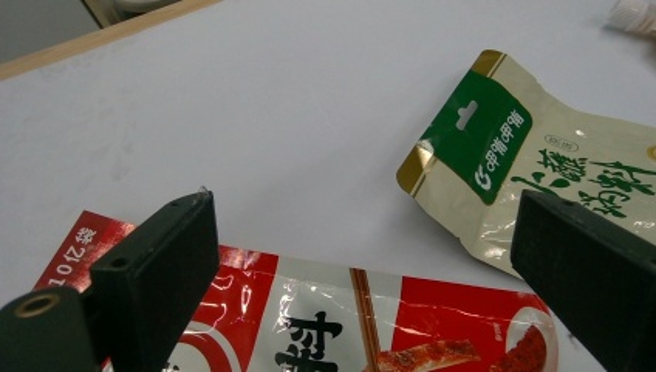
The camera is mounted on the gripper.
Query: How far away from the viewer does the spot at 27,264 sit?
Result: Close to 186 millimetres.
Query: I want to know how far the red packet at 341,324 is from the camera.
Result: 137 millimetres or so.
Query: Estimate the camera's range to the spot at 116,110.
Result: 259 millimetres.
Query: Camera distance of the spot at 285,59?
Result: Close to 273 millimetres.
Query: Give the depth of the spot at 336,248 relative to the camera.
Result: It's 170 millimetres away.
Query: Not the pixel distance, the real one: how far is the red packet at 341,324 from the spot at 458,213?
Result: Just about 73 millimetres.
